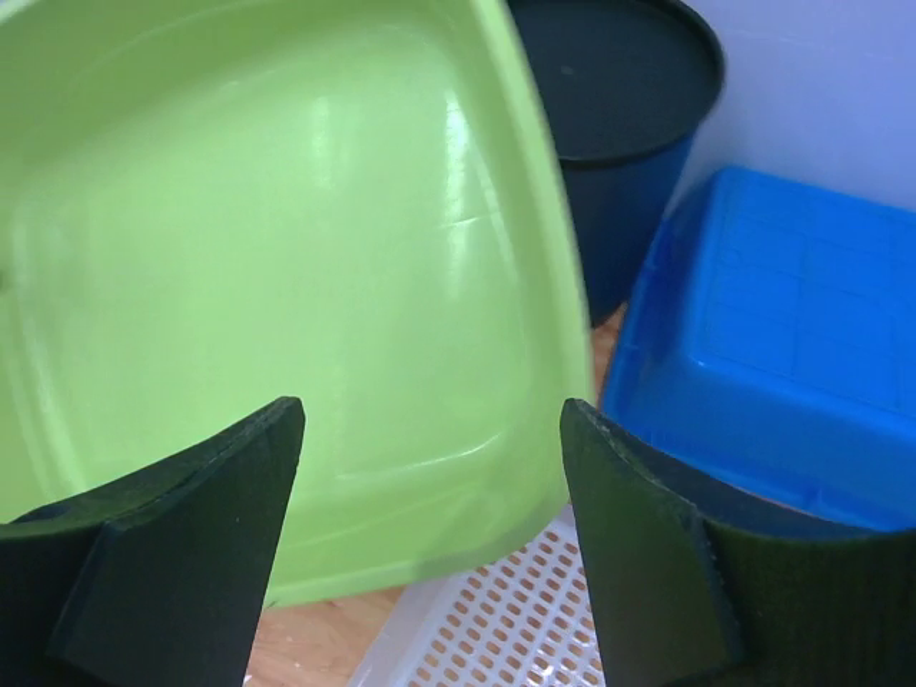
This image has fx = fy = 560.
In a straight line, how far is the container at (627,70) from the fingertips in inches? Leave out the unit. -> 15
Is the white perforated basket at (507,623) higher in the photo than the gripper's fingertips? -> no
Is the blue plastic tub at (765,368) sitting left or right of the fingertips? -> right
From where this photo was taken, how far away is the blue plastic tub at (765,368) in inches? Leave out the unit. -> 17
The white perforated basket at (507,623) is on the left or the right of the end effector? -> right
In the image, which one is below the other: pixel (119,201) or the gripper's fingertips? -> the gripper's fingertips
